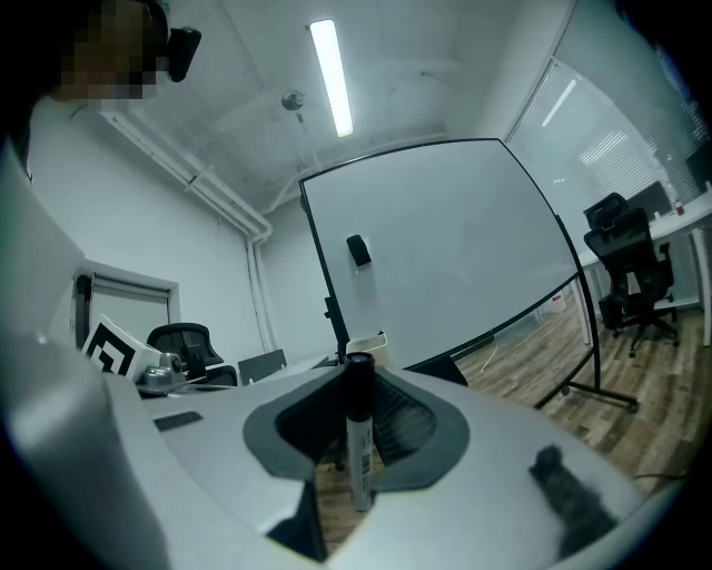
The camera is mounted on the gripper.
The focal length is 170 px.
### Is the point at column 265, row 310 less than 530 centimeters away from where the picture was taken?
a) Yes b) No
a

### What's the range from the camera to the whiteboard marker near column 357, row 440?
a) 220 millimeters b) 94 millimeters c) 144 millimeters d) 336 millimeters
b

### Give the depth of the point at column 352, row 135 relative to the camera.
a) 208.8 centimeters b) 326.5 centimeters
a

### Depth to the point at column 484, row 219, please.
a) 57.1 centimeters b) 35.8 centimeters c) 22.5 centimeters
a

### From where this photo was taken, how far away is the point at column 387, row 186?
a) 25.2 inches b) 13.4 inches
a

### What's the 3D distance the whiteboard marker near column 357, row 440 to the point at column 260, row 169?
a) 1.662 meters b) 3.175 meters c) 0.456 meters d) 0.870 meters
b

